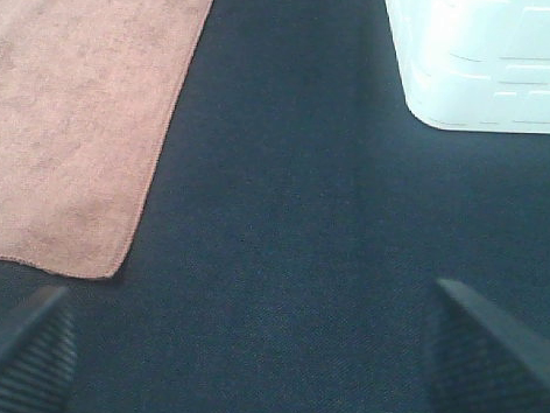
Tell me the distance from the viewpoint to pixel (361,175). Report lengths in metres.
Approximately 0.454 m
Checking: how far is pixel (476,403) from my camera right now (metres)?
Approximately 0.103 m
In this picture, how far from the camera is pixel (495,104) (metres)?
Approximately 0.446 m
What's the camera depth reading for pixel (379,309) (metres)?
Approximately 0.389 m
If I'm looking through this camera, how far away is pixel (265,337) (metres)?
Approximately 0.373 m
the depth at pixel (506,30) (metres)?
Approximately 0.381 m
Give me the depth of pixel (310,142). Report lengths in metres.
Approximately 0.471 m
